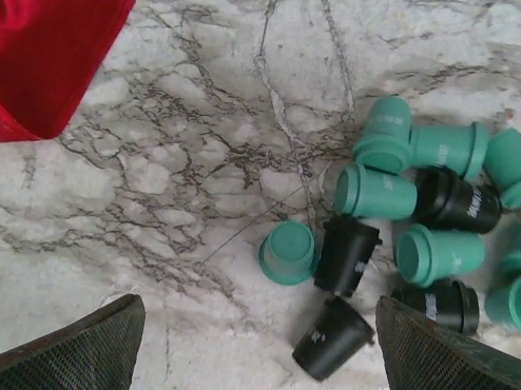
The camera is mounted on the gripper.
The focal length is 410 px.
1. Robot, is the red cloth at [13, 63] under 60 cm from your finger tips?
Yes
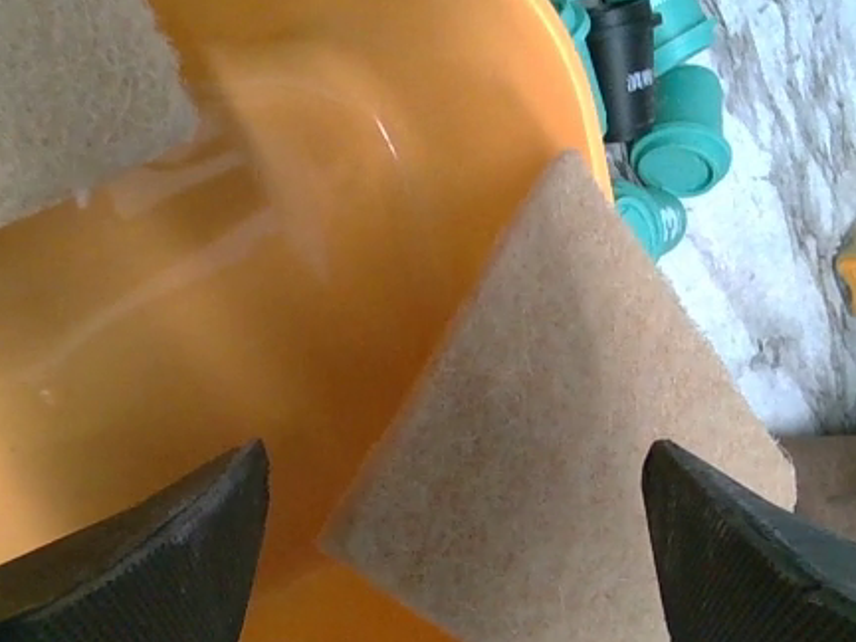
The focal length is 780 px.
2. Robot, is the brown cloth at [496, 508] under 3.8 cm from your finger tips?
Yes
